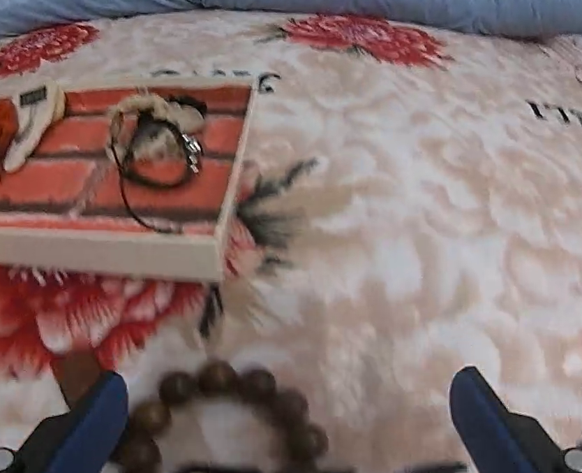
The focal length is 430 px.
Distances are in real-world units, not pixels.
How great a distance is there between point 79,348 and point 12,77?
532mm

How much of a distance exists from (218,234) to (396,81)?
33.4 cm

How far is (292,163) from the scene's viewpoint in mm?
350

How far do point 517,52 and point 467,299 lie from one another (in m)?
0.64

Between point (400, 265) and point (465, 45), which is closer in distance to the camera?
point (400, 265)

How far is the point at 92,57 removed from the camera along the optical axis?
0.55m

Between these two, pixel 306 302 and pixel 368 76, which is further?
pixel 368 76

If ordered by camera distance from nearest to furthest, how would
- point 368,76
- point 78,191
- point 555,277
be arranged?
point 555,277, point 78,191, point 368,76

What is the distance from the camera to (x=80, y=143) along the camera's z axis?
361 millimetres

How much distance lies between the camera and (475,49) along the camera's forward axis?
63.1 centimetres

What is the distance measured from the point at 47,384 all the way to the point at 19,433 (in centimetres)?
3.2

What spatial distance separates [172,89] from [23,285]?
251 mm

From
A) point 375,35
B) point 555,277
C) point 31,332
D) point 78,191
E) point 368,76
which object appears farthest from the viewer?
point 375,35

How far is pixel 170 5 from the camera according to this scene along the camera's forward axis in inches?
28.28

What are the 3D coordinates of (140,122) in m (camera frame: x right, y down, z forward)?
(-0.128, -0.098, 0.343)

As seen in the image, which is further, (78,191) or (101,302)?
(78,191)

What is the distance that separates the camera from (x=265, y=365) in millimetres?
214

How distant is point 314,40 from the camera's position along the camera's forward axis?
0.59 metres

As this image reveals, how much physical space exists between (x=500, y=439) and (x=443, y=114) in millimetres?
394

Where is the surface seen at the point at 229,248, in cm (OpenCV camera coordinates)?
(-4.0, 0.8, 27.6)

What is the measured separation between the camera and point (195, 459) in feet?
0.57

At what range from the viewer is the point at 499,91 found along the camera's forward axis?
0.49m

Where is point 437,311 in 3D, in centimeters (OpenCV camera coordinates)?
(8.4, 4.3, 23.3)
